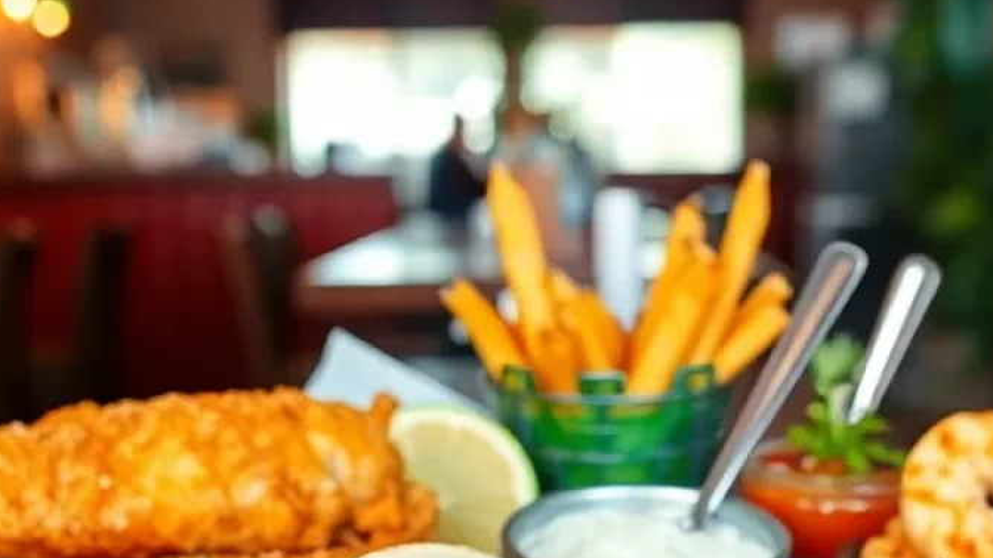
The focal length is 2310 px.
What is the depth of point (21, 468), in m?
0.686
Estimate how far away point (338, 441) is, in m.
0.709
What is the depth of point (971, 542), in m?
0.675
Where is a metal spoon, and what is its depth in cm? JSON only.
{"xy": [782, 370], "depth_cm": 72.4}
